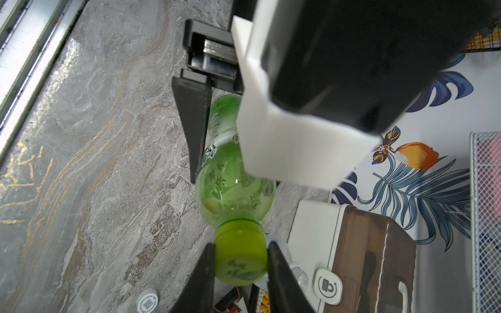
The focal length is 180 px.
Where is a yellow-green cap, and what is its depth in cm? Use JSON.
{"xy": [240, 262], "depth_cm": 8.5}
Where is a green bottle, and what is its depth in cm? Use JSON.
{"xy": [225, 184], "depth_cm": 10.0}
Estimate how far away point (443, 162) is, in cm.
45.8
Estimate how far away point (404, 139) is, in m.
0.534
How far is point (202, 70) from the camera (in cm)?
11.6
